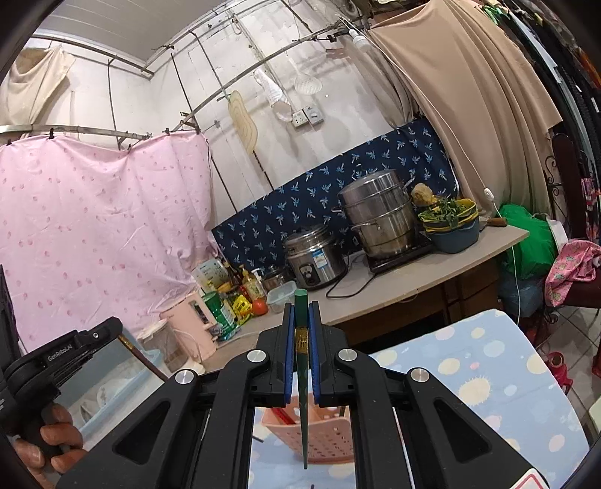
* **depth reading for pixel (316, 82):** 39.0 in
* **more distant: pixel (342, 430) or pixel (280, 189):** pixel (280, 189)
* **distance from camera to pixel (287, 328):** 3.9 in
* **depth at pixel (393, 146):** 42.8 in
